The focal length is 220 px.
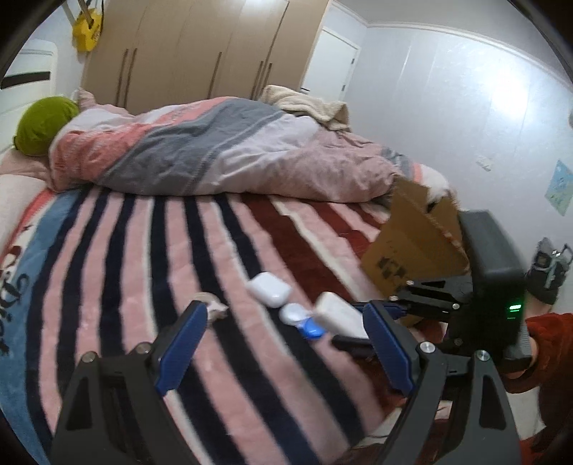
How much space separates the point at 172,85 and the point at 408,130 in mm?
2376

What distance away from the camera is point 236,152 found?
435mm

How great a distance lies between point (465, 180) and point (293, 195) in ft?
6.492

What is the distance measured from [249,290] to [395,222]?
229 mm

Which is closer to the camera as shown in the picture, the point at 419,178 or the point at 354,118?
the point at 419,178

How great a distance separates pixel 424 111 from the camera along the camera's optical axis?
5.504 feet

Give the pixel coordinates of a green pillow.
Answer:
[43,125]

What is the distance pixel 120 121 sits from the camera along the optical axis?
378 millimetres

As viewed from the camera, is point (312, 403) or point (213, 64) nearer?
point (312, 403)

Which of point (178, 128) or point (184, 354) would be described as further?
point (178, 128)

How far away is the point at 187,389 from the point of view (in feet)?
0.526

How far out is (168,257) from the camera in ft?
0.932

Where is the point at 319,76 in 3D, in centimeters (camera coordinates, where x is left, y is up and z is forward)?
(-45.5, 218.8, 226.1)

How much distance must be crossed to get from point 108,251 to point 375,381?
0.407 m

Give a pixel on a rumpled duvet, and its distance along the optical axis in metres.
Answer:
[201,150], 0.405 metres

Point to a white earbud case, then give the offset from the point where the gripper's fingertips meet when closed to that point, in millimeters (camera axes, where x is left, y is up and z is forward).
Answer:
(269, 288), offset (20, -24, 147)

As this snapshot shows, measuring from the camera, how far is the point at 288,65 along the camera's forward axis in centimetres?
161.4

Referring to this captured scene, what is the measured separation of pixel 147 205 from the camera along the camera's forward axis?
369mm

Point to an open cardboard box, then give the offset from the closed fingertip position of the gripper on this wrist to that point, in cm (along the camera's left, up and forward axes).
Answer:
[412,243], offset (-17.8, 3.3, 14.1)

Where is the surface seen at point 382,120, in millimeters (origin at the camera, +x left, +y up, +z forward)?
(-1167, 1472, 2156)

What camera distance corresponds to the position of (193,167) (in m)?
0.395
